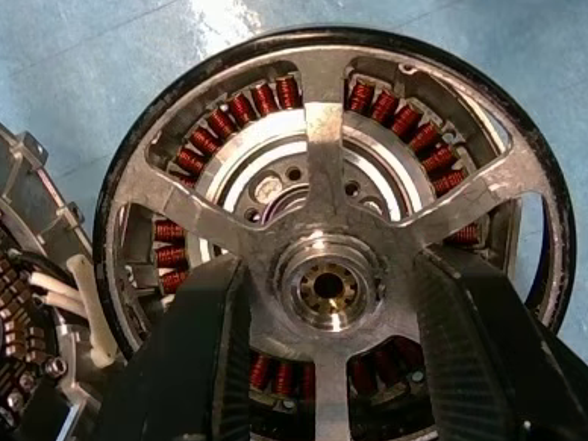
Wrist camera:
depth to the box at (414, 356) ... not in frame
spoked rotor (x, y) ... (329, 131)
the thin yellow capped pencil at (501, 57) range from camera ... can't see any thin yellow capped pencil
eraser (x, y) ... not visible
